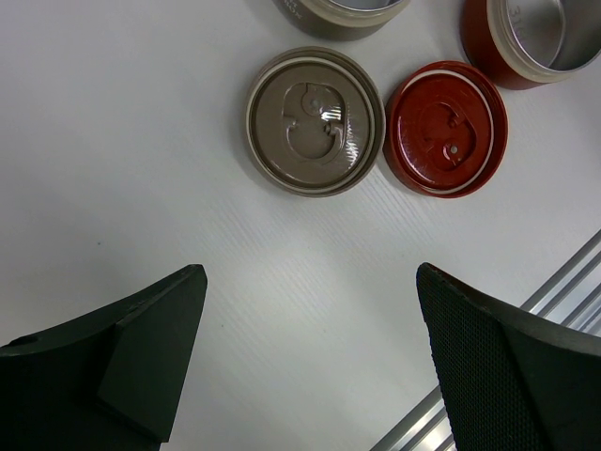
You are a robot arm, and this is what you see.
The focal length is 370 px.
Is the gripper situated to the left of the red lid? (Y/N)
Y
Horizontally in the photo, is the path from the red lid to the taupe tin @ x=315, y=119 to the right or to the left?
left
If the gripper moves 100 mm forward, will its fingertips undershoot the taupe tin @ x=315, y=119? (Y/N)
Y
